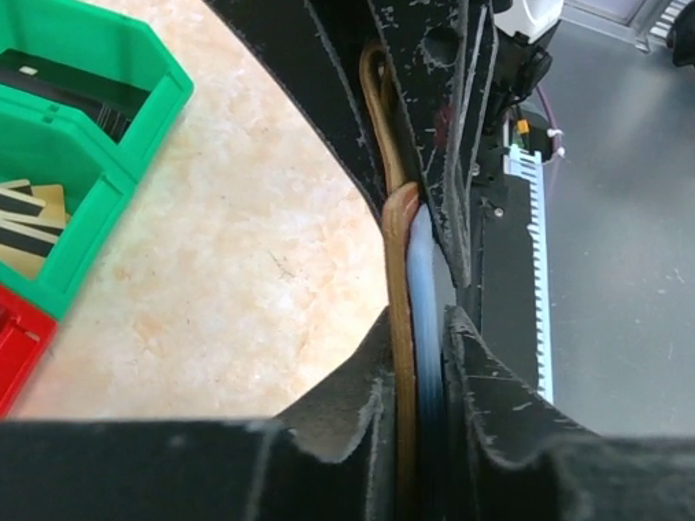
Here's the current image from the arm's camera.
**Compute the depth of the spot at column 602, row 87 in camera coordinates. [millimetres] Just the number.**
727

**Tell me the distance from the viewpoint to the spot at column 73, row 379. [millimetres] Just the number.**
422

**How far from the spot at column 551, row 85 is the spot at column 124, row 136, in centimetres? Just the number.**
49.6

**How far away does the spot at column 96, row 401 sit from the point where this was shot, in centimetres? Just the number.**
41.7

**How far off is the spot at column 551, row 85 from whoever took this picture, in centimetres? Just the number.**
70.4

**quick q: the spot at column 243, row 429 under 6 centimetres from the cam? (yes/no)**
yes

